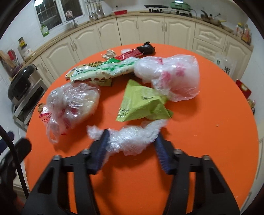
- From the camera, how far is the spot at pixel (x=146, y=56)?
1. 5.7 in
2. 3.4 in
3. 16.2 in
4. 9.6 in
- 4
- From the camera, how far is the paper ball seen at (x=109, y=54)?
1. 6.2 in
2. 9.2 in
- 2
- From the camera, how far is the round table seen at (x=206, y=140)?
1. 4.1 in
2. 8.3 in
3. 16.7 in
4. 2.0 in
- 1
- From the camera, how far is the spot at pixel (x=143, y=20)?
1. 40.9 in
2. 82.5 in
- 1
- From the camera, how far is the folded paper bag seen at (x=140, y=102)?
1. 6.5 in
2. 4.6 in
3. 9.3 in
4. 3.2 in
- 2
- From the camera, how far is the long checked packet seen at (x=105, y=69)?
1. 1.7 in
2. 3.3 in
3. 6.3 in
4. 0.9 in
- 3
